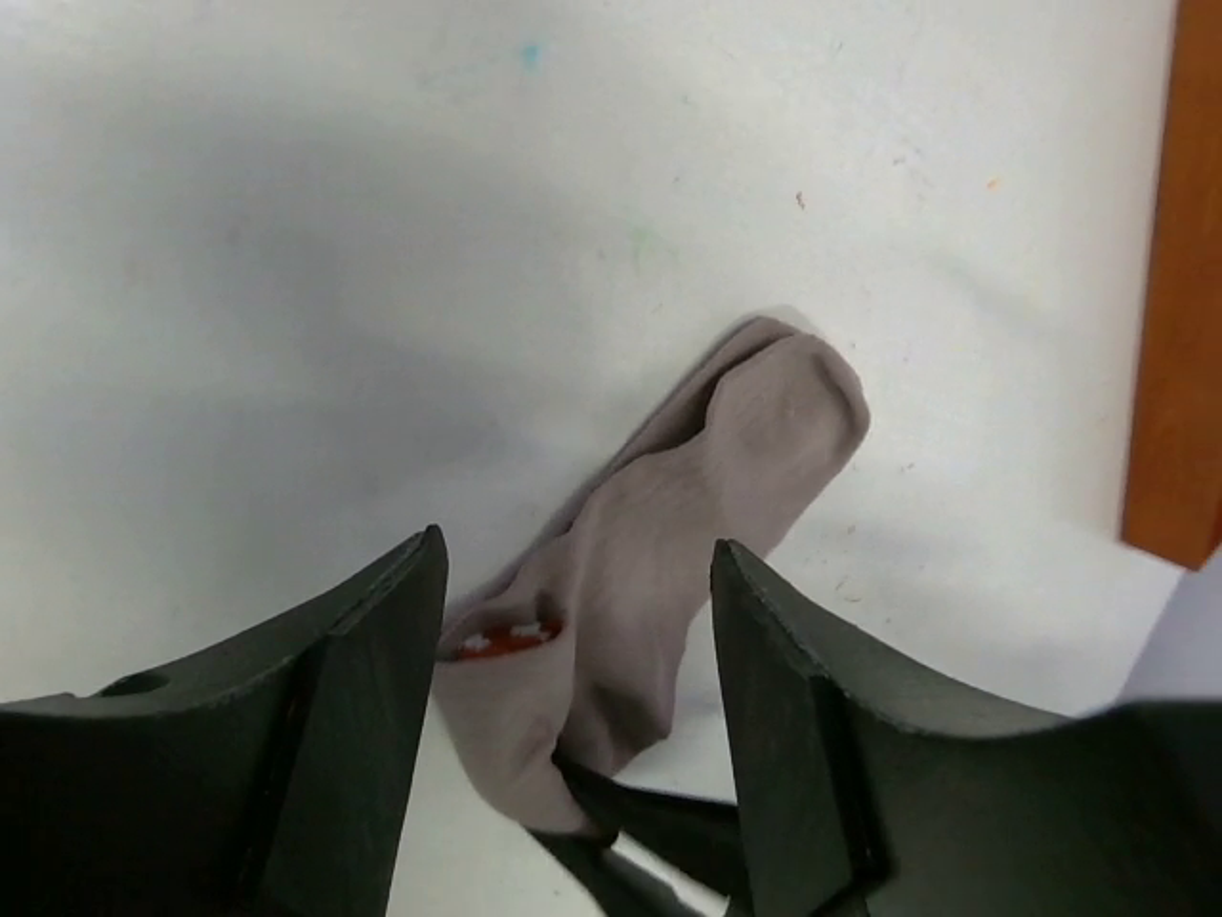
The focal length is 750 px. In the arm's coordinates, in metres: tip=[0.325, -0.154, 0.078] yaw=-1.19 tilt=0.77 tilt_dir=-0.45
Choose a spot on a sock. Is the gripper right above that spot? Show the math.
Sock: at (770, 419)
Where the gripper would land: (438, 446)
Error right in the picture ≈ 0.120 m
Error up in the picture ≈ -0.013 m (measured in the arm's xy plane; from this camera angle, the point appears above the landing spot)
Picture right, in the arm's axes = (cos(yaw), sin(yaw)) = (cos(-1.19), sin(-1.19)) = (0.372, -0.928)
Picture up, in the arm's axes = (-sin(yaw), cos(yaw)) = (0.928, 0.372)
Move = error right × picture right + error up × picture up = 0.120 × (0.372, -0.928) + (-0.013) × (0.928, 0.372) = (0.033, -0.116) m
New position = tip + move = (0.325, -0.154) + (0.033, -0.116) = (0.358, -0.270) m
Distance to move = √(0.033² + (-0.116)²) = 0.121 m
Lined up (within 0.02 m)? 0.121 ≥ 0.02, so no
